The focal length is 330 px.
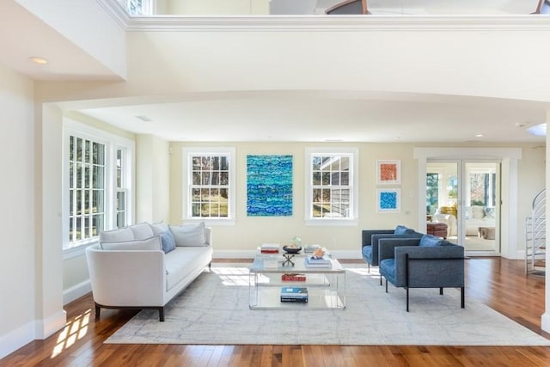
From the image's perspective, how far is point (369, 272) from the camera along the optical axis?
5.54 m

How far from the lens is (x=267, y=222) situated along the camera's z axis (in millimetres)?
6879

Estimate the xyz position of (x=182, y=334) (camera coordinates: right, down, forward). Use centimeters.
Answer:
(-88, 144, 318)

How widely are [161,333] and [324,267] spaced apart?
6.27 feet

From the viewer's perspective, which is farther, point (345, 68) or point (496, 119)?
point (496, 119)

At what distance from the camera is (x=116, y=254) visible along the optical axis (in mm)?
3457

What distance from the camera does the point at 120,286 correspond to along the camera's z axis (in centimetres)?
348

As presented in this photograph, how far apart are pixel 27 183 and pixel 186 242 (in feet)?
9.22

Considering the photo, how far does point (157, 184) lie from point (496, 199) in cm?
691

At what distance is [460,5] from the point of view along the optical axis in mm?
3811

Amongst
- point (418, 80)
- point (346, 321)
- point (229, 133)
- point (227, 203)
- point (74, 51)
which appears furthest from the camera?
point (227, 203)

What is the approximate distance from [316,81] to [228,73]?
2.57ft

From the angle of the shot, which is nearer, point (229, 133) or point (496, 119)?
point (496, 119)

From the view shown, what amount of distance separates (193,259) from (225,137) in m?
2.49

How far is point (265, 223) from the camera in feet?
22.6

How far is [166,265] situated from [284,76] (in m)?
2.69

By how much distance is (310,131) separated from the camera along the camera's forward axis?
5.57 m

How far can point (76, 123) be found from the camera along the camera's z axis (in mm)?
4266

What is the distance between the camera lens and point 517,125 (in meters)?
5.05

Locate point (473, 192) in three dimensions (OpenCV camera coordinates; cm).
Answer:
(418, 20, 703)

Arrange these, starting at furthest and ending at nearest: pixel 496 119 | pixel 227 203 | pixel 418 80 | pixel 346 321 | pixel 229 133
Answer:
pixel 227 203 → pixel 229 133 → pixel 496 119 → pixel 346 321 → pixel 418 80

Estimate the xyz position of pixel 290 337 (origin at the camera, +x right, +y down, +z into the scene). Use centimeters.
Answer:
(15, 144, 312)

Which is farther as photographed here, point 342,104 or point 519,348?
point 342,104
